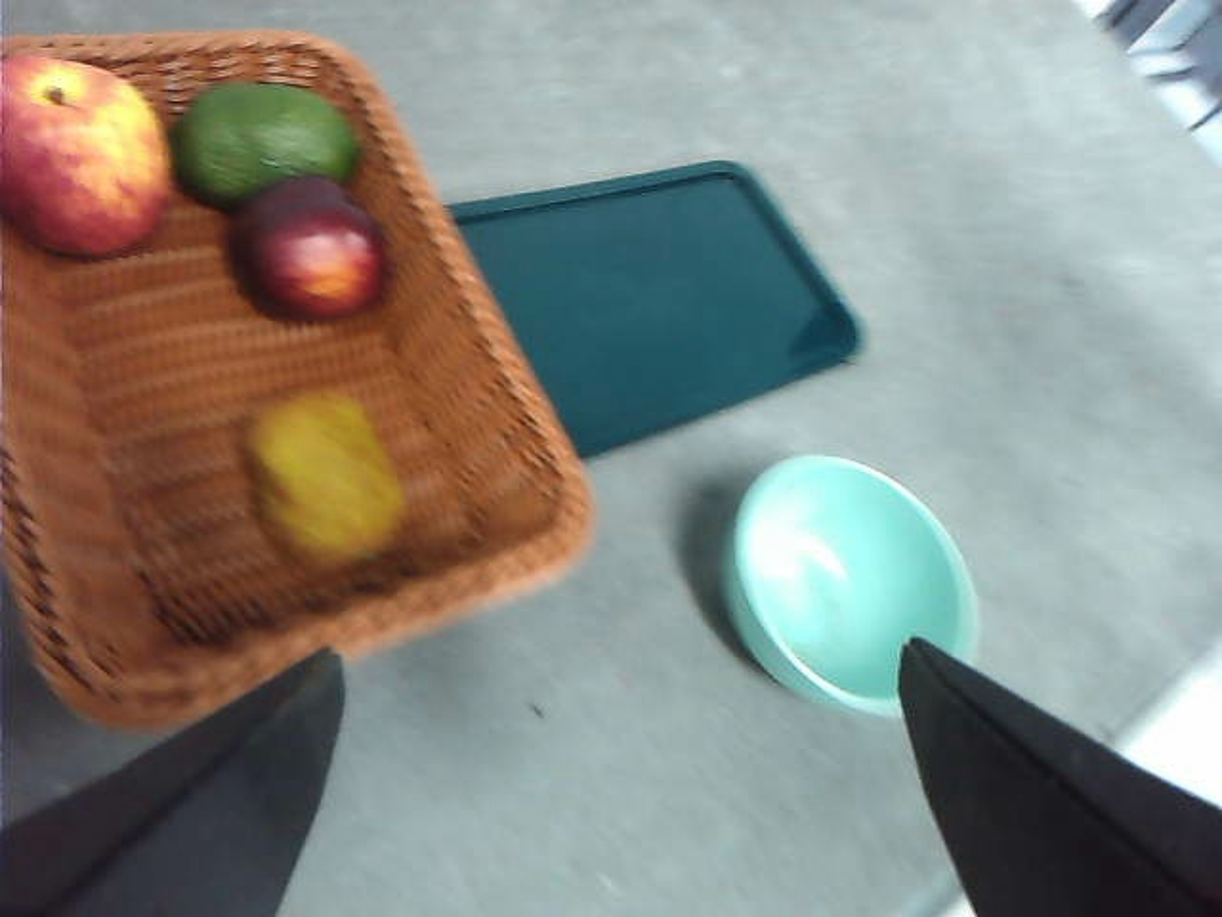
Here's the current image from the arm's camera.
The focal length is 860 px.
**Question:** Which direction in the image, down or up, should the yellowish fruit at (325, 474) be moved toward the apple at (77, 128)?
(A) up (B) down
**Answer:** A

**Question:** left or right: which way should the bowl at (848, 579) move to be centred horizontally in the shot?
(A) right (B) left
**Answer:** B

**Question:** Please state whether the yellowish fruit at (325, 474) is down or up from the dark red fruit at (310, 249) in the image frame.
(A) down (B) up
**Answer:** A

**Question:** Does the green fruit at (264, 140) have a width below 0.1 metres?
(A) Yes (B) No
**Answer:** A

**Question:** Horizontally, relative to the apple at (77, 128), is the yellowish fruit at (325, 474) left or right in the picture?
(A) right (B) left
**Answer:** A

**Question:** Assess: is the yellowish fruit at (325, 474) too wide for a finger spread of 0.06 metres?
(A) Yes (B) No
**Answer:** B

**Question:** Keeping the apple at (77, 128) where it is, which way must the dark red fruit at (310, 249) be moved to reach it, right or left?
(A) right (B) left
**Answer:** B

